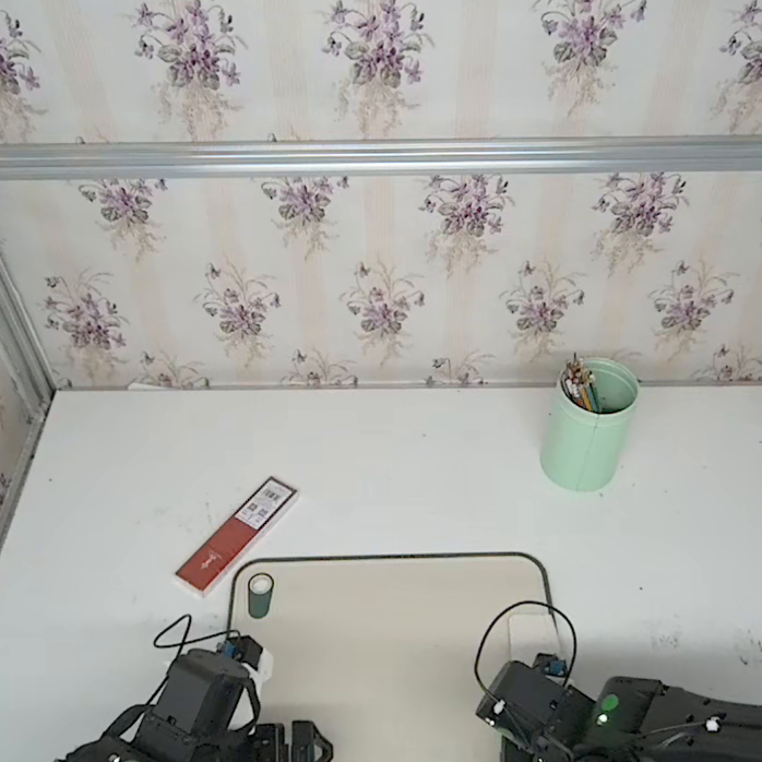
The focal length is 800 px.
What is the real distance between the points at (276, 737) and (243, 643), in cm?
9.9
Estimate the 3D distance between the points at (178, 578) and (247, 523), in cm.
11.3
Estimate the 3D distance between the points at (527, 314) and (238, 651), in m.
0.676
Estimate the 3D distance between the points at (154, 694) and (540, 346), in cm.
80.1
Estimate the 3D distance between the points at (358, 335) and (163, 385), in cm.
32.5
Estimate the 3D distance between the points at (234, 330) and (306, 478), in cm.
26.1
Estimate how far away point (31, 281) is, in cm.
112.9
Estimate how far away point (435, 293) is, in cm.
115.5
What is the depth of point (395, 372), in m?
1.254
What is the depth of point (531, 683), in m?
0.678
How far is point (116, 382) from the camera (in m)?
1.250
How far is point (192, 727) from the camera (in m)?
0.636
